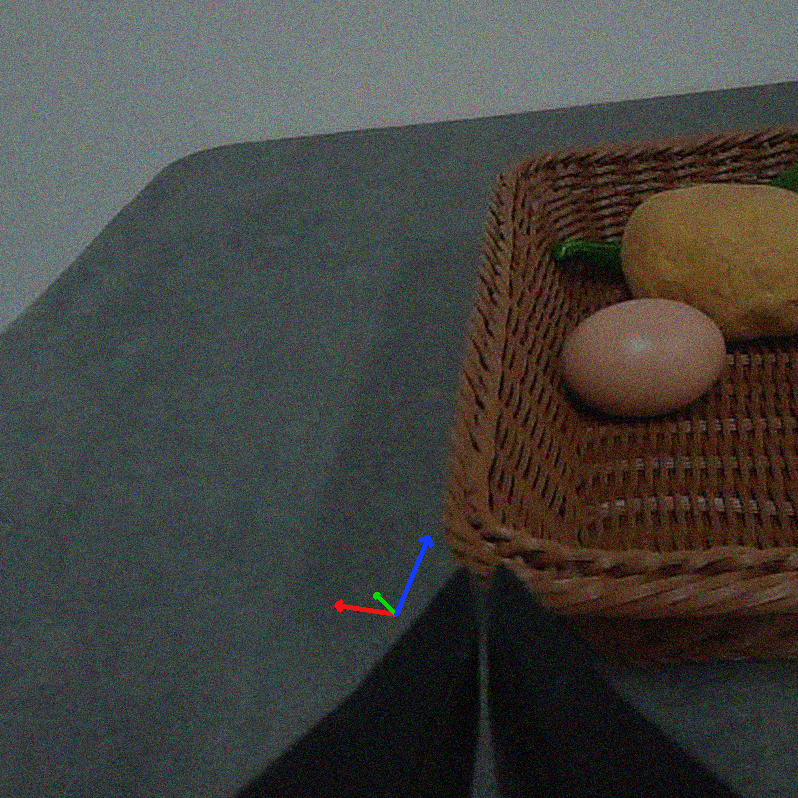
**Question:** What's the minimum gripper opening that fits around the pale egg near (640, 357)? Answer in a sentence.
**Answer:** For the pale egg near (640, 357), the width is 0.060 m.

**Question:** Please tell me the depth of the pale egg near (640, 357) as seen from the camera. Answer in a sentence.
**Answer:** In this image, the depth of the pale egg near (640, 357) is roughly 0.303 m.

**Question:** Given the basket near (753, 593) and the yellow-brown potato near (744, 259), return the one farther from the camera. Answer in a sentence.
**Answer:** Between the yellow-brown potato near (744, 259) and the basket near (753, 593), the one that lies farther from the camera is the yellow-brown potato.

